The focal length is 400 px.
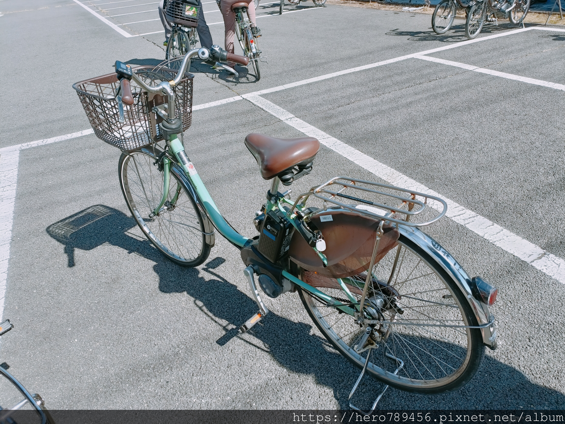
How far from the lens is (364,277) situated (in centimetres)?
219

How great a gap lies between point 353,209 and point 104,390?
1792 millimetres

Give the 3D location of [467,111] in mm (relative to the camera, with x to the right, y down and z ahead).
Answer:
(2386, -1300, 5211)

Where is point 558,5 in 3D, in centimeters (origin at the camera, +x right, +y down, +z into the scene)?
(686, -514, 1005)

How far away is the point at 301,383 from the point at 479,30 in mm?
8559

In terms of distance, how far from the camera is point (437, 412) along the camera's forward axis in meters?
2.10

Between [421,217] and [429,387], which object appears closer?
[429,387]

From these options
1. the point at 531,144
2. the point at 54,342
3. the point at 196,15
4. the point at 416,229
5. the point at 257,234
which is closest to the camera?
the point at 416,229

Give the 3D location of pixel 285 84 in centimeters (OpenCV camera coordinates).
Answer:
(4, -209, 665)

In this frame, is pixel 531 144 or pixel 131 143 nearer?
pixel 131 143

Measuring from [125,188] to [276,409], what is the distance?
6.81 feet

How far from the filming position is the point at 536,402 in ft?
6.80

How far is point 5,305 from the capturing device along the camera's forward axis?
296 cm

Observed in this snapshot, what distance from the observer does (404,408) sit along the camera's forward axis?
7.02ft

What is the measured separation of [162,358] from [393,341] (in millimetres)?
1416

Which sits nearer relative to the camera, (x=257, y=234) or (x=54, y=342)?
(x=54, y=342)

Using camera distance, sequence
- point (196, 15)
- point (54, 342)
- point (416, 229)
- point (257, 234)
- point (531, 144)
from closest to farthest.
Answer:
point (416, 229)
point (54, 342)
point (257, 234)
point (531, 144)
point (196, 15)

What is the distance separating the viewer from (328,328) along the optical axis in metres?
2.43

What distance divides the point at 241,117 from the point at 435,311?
399cm

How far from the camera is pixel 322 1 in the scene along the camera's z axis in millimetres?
12812

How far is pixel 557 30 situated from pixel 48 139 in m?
9.46

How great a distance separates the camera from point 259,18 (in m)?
11.9

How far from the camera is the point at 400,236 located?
1850 millimetres
